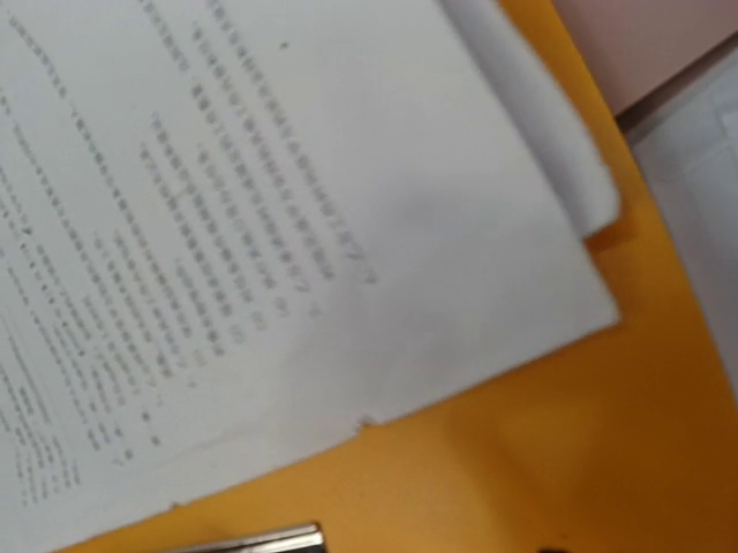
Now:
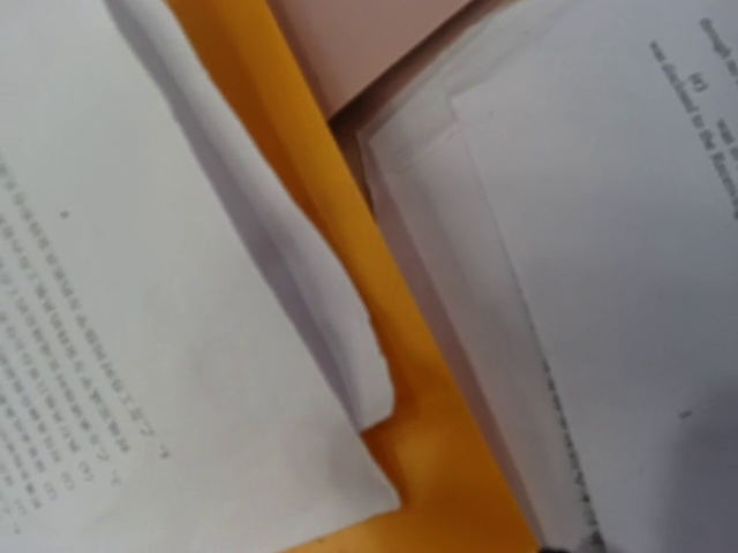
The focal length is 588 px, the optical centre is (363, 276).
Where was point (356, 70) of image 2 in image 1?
[635, 78]
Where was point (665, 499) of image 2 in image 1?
out of view
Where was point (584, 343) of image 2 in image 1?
out of view
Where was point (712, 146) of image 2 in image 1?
out of view
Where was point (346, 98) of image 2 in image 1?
[625, 104]
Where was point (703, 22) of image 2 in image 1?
out of view
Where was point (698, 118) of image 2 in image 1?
out of view
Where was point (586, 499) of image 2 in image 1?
out of view
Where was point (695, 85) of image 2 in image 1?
out of view
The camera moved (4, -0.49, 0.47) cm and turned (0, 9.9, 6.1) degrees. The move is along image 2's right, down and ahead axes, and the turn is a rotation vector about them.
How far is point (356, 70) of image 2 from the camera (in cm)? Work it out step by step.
Same point in image 1: (635, 78)
Lens distortion: too large to triangulate
Depth by eye ≈ 14.0 cm
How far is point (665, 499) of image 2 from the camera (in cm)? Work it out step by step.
Same point in image 1: out of view, so can't triangulate
Depth by eye ≈ 10.6 cm
